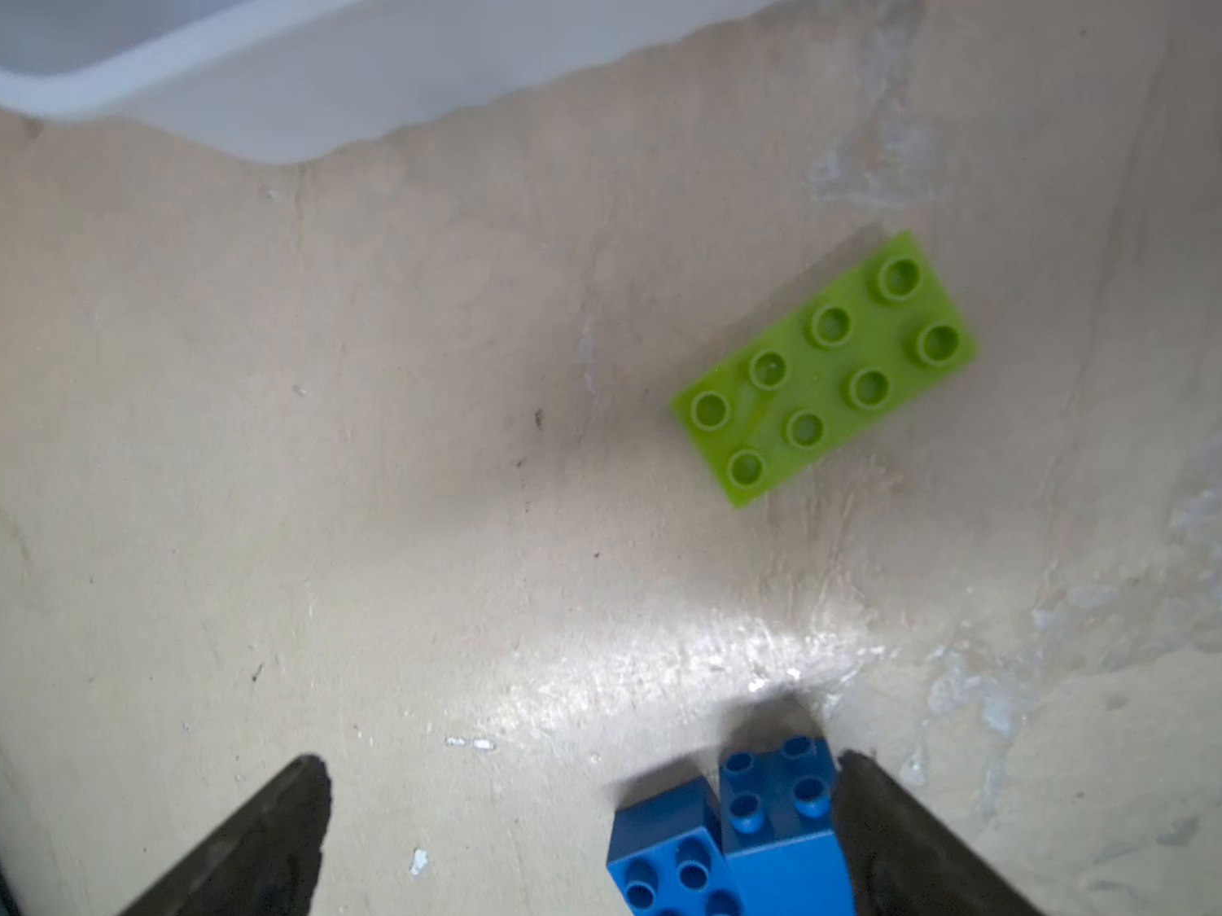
1. relative to the white container at (365,79), is the lime green rectangular plastic brick at (876,340) left or right in the picture?
A. left
B. right
B
2. is the lime green rectangular plastic brick at (876,340) narrow enough for a gripper opening of 2 centimetres?
A. Yes
B. No
B
3. Quick one: in the image, is the lime green rectangular plastic brick at (876,340) down or up from the white container at (365,79)?
A. down
B. up
A
